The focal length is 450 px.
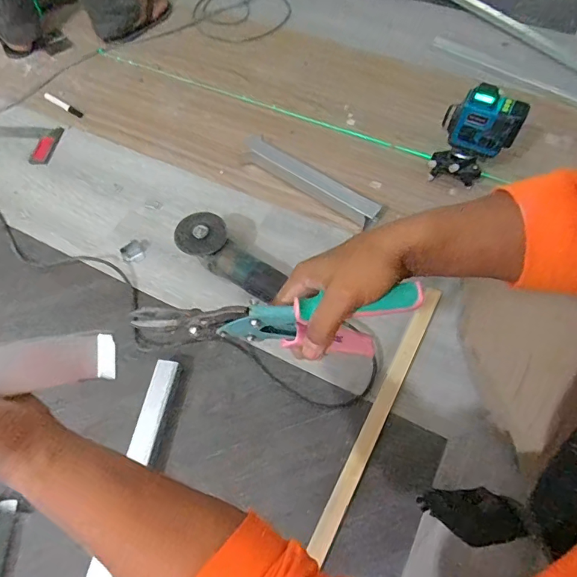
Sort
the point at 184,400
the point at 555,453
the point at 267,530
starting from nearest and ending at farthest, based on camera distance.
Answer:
1. the point at 267,530
2. the point at 555,453
3. the point at 184,400

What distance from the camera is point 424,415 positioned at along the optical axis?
0.738 metres

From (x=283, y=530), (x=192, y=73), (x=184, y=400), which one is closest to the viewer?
(x=283, y=530)

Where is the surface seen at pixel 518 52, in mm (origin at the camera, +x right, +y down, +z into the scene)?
(600, -618, 1150)

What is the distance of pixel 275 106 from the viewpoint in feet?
3.594

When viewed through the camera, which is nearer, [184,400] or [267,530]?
[267,530]

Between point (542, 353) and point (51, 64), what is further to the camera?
point (51, 64)

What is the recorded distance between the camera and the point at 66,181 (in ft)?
3.259

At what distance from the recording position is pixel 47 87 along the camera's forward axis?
3.673ft

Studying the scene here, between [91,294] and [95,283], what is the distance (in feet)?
0.081

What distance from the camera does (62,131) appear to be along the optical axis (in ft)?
3.482

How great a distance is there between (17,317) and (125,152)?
446 millimetres

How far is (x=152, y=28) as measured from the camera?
48.89 inches

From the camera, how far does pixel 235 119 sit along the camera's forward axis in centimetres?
106.2

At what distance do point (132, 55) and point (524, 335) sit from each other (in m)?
1.236

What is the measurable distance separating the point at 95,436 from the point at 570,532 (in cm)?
65.6

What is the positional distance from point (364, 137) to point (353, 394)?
1.958 feet

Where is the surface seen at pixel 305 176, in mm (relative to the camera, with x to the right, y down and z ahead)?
(36, -242, 950)

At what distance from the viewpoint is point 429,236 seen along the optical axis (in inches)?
14.35

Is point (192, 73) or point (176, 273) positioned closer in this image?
point (176, 273)

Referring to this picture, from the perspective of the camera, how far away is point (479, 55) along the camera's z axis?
1139 mm

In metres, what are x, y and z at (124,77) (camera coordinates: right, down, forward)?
(-0.431, -0.557, 1.146)

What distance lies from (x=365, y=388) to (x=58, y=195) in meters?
0.771
